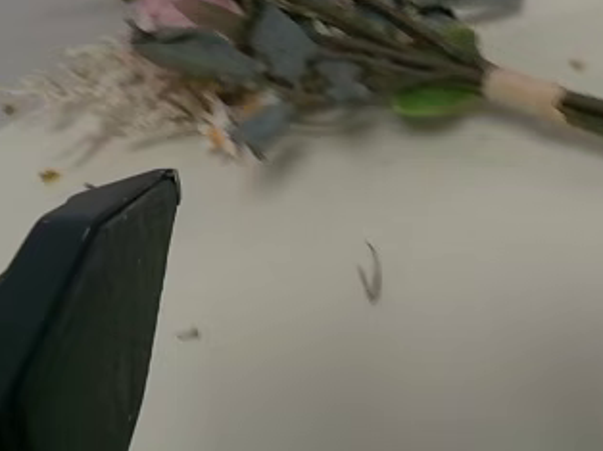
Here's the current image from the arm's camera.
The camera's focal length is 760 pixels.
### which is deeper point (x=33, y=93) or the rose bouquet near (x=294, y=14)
Point (x=33, y=93)

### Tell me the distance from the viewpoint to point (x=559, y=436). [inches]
Approx. 7.1 in

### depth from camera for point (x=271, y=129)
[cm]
Approx. 23.9 cm

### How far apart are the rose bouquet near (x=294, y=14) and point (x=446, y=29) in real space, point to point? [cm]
Approx. 5.3 cm

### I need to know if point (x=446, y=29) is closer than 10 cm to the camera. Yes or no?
No

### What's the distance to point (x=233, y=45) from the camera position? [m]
Approx. 0.245 m

